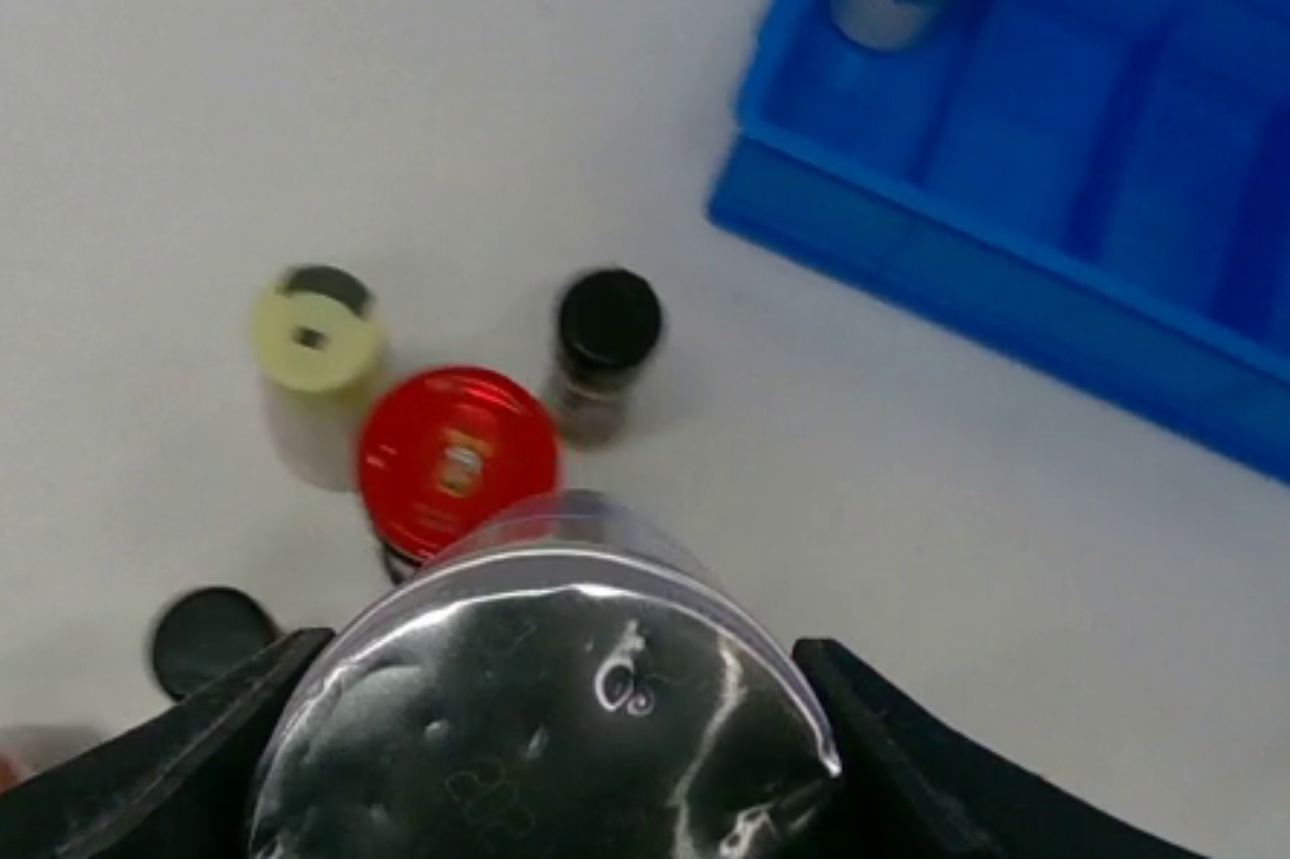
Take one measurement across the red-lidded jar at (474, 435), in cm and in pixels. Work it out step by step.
True size ≈ 6.4 cm
Endpoints: (362, 503), (536, 399)
Apparent size = sqrt((536 - 362)^2 + (503 - 399)^2) = 203 px
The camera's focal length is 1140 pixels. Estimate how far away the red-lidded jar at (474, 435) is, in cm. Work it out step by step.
Distance from the camera = focal length * true size / apparent size = 1140 * 6.4 / 203 = 35.9 cm
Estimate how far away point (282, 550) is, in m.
0.47
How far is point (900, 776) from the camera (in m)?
0.10
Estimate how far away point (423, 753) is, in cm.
9.7
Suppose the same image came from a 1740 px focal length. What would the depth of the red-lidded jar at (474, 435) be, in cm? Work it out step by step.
Distance from the camera = focal length * true size / apparent size = 1740 * 6.4 / 203 = 54.9 cm
